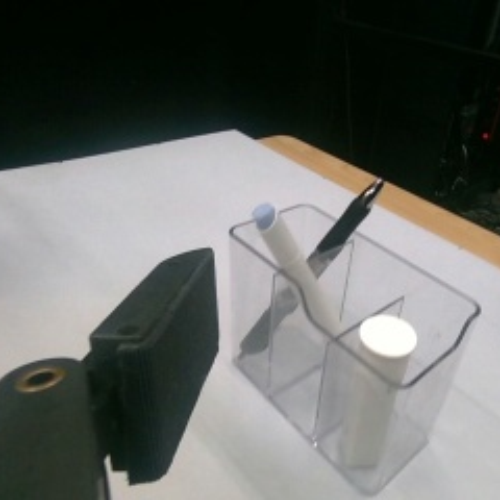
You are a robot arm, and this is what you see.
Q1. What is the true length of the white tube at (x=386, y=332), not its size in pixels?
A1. 73 millimetres

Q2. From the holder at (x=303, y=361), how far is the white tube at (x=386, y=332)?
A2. 47 millimetres

